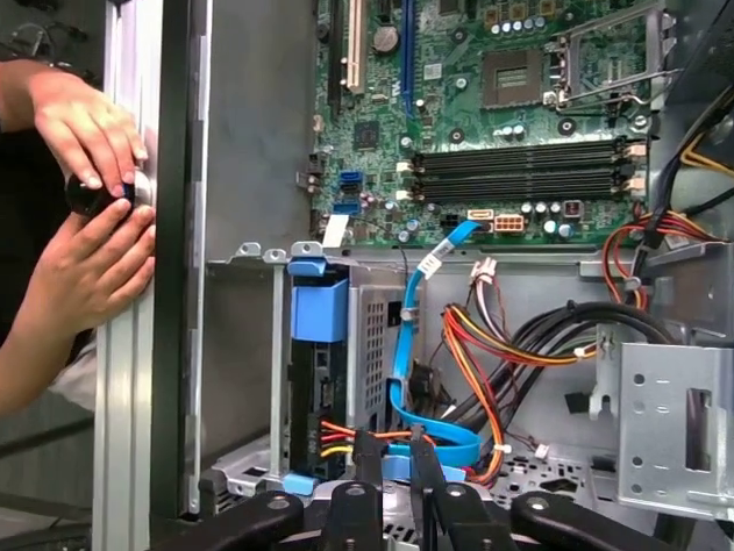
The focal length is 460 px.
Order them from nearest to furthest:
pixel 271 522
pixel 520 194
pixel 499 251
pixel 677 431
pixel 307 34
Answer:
pixel 271 522
pixel 677 431
pixel 520 194
pixel 499 251
pixel 307 34

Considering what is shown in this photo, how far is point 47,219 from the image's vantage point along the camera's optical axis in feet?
2.231

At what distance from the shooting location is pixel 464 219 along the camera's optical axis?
334 millimetres

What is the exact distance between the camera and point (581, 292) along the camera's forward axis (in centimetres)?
31.6

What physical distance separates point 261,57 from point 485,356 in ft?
0.851

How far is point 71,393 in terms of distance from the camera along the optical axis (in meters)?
0.822

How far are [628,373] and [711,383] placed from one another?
26mm

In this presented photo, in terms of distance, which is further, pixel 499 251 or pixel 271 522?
pixel 499 251

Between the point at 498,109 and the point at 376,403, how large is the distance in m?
0.222

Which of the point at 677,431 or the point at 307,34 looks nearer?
the point at 677,431

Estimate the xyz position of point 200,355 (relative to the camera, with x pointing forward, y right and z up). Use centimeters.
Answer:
(23.6, -8.6, -4.1)

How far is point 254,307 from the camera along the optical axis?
0.318 m

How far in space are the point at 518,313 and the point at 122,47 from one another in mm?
488

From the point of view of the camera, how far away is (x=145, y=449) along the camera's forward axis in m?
0.469

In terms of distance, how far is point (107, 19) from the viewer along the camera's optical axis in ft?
1.639

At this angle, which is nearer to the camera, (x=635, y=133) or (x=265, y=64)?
(x=635, y=133)

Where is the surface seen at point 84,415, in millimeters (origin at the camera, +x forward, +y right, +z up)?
(1443, -897, -445)

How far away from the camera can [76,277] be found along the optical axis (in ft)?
1.476

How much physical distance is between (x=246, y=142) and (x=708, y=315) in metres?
0.275

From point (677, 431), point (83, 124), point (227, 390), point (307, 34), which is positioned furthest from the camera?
point (83, 124)

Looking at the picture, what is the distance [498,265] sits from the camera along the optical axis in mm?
335

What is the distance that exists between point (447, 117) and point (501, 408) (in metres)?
0.214

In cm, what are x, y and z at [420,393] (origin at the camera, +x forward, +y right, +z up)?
(32.3, 3.8, -8.3)
